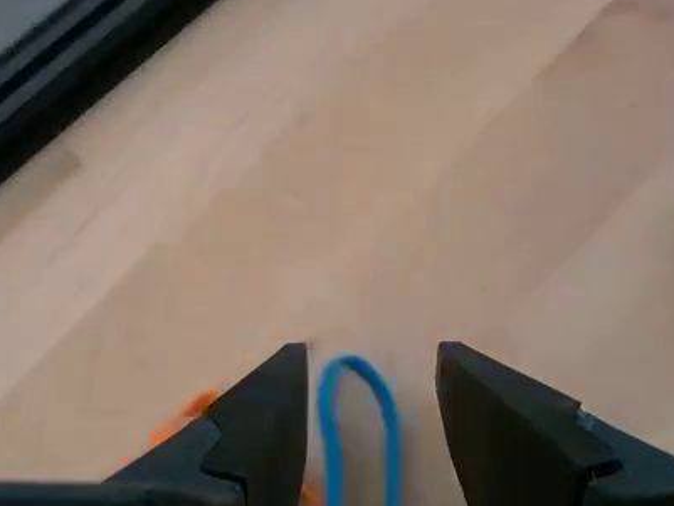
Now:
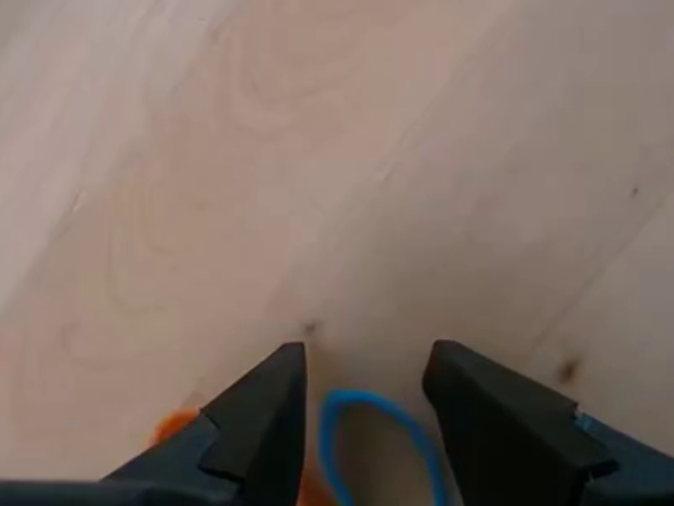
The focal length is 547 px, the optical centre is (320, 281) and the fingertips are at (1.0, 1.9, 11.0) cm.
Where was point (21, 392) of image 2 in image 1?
[87, 375]
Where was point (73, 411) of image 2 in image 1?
[125, 389]
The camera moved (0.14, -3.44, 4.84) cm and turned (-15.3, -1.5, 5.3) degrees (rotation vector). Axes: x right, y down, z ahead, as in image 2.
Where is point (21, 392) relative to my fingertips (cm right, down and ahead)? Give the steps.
Same point in image 1: (87, 375)
Lens distortion: small
With the camera's turn undone = (87, 375) rotated by (15.3, 1.5, -5.3) degrees = (110, 248)
Parallax in y = 248 − 392 = -144 px
Pixels from centre = 248 − 281 = -33 px
Depth = (focal length × move down − pixels from centre × move ahead) / parallax = (547 × (-3.44) − (-33) × 4.84) / (-144) = (-1881.68 − (-159.72)) / (-144) = -1721.96 / (-144) = 12.0 cm
Right of the camera = (x − centre x) × depth / focal length = (21 − 320) × 12.0 / 547 = -6.6 cm
Down from the camera = (y − centre y) × depth / focal length = (392 − 281) × 12.0 / 547 = 2.4 cm
From the fingertips = (right, down, depth) − fingertips = (-6.6, 2.4, 12.0) − (1.0, 1.9, 11.0) = (-7.6, 0.5, 1.0) cm
Would closing now pinch that exact spot? no
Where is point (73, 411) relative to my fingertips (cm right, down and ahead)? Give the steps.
Same point in image 1: (125, 389)
Lens distortion: small
With the camera's turn undone = (125, 389) rotated by (15.3, 1.5, -5.3) degrees = (149, 258)
Parallax in y = 258 − 411 = -153 px
Pixels from centre = 258 − 281 = -23 px
Depth = (focal length × move down − pixels from centre × move ahead) / parallax = (547 × (-3.44) − (-23) × 4.84) / (-153) = (-1881.68 − (-111.32)) / (-153) = -1770.36 / (-153) = 11.6 cm
Right of the camera = (x − centre x) × depth / focal length = (73 − 320) × 11.6 / 547 = -5.2 cm
Down from the camera = (y − centre y) × depth / focal length = (411 − 281) × 11.6 / 547 = 2.8 cm
From the fingertips = (right, down, depth) − fingertips = (-5.2, 2.8, 11.6) − (1.0, 1.9, 11.0) = (-6.2, 0.9, 0.6) cm
Would closing now pinch that exact spot? no
